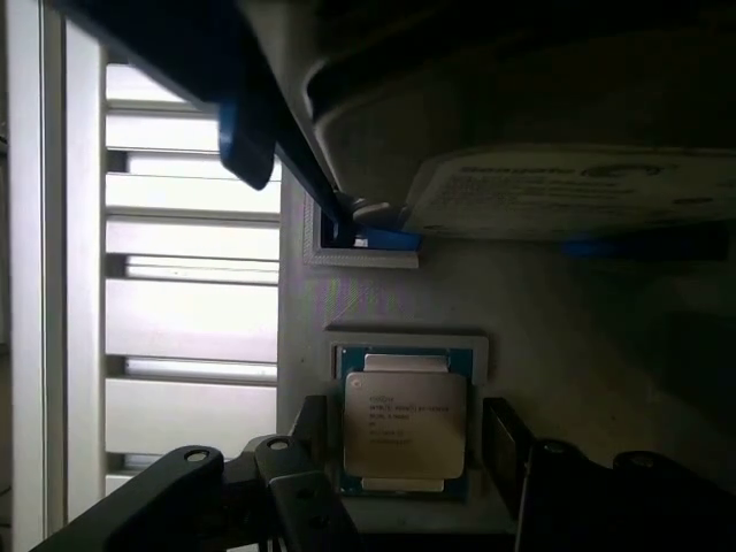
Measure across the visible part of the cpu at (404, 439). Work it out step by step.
True size ≈ 6.0 cm
Edges: (402, 499), (408, 333)
Size in pixels = √((408 − 402)² + (499 − 333)²) = 166 px
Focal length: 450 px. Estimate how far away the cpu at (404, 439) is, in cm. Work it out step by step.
Distance from the camera = focal length × true size / size in pixels = 450 × 6.0 / 166 = 16.3 cm
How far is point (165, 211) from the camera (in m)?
0.17
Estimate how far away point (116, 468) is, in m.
0.18
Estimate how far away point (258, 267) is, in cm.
17.3
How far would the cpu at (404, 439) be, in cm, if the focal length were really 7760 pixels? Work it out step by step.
Distance from the camera = focal length × true size / size in pixels = 7760 × 6.0 / 166 = 280.5 cm
